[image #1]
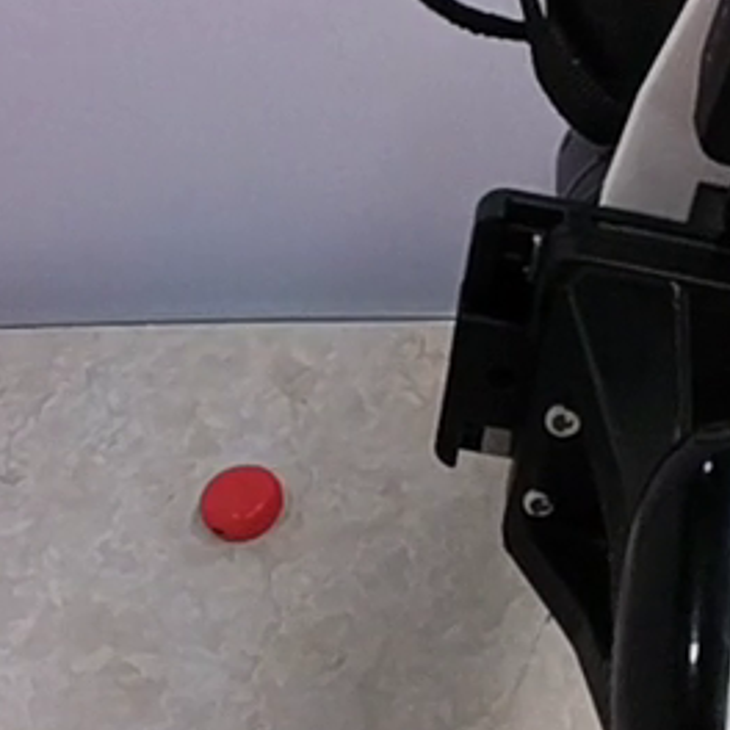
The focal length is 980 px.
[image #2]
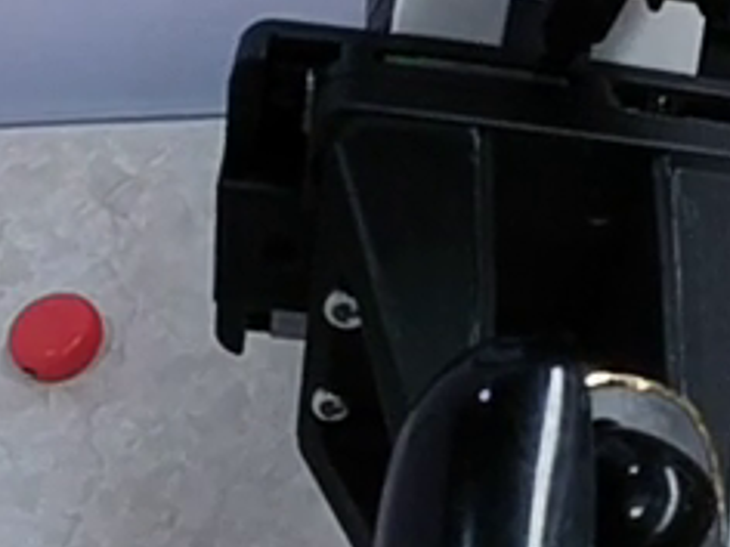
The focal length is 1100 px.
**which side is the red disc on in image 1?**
Left

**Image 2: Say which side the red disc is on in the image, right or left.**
Left

